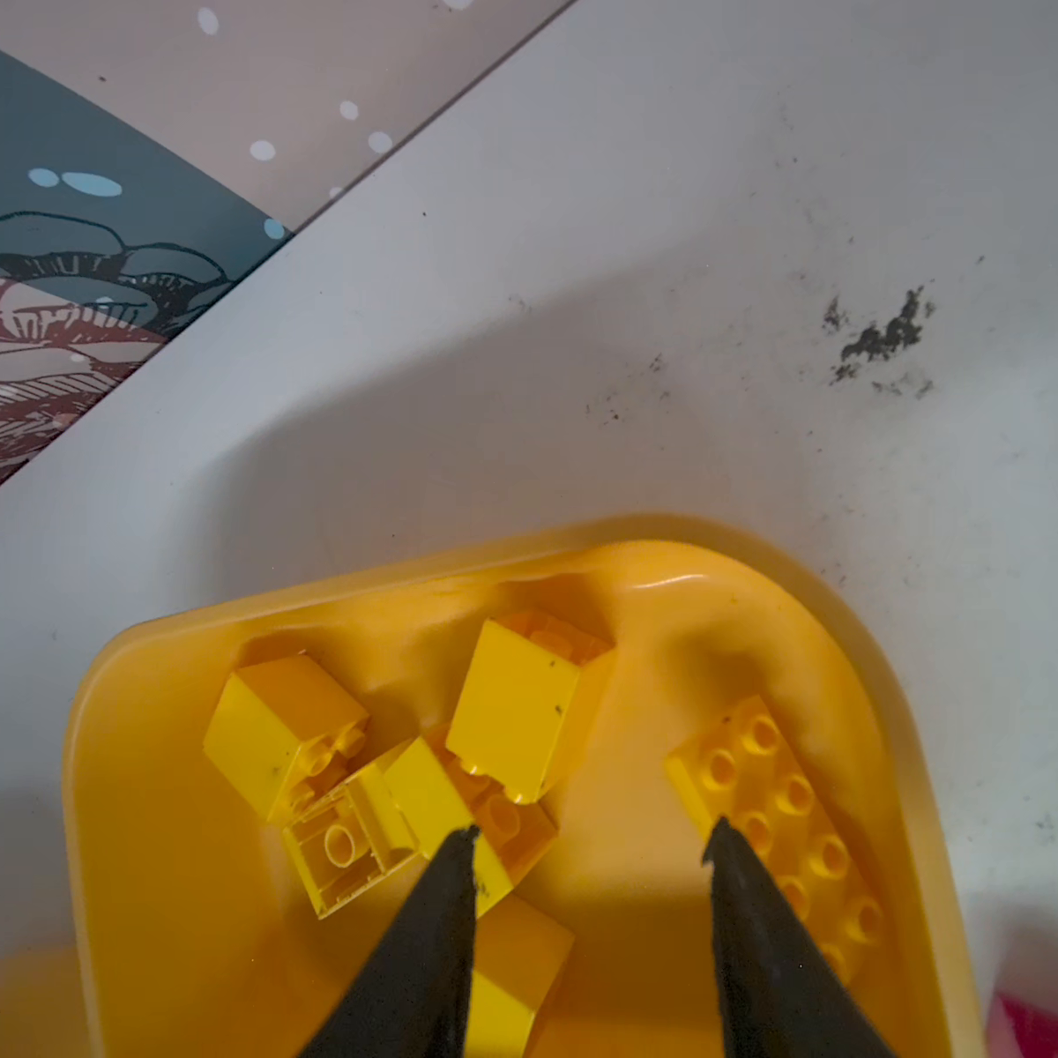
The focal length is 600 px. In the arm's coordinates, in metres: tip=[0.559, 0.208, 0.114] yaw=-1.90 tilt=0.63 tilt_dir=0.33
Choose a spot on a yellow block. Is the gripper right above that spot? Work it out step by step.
Yellow block: at (734, 773)
Where the gripper would land: (712, 705)
Error right in the image ~ 0.009 m
Error up in the image ~ -0.014 m
Image right, in the arm's axes = (cos(yaw), sin(yaw)) = (cos(-1.90), sin(-1.90)) = (-0.323, -0.946)
Image up, in the arm's axes = (-sin(yaw), cos(yaw)) = (0.946, -0.323)
Move = error right * image right + error up * image up = 0.009 * (-0.323, -0.946) + (-0.014) * (0.946, -0.323) = (-0.016, -0.004) m
Target = tip + move = (0.559, 0.208) + (-0.016, -0.004) = (0.543, 0.204) m
Distance to move = sqrt((-0.016)**2 + (-0.004)**2) = 0.016 m
Lined up (within 0.02 m)? 0.016 < 0.02, so yes
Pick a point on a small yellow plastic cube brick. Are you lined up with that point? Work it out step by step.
Small yellow plastic cube brick: at (288, 725)
Where the gripper would land: (712, 705)
Error right in the image ~ -0.131 m
Error up in the image ~ -0.011 m
Image right, in the arm's axes = (cos(yaw), sin(yaw)) = (cos(-1.90), sin(-1.90)) = (-0.323, -0.946)
Image up, in the arm's axes = (-sin(yaw), cos(yaw)) = (0.946, -0.323)
Move = error right * image right + error up * image up = -0.131 * (-0.323, -0.946) + (-0.011) * (0.946, -0.323) = (0.032, 0.127) m
Target = tip + move = (0.559, 0.208) + (0.032, 0.127) = (0.591, 0.335) m
Distance to move = sqrt(0.032**2 + 0.127**2) = 0.131 m
Lined up (within 0.02 m)? 0.131 >= 0.02, so no
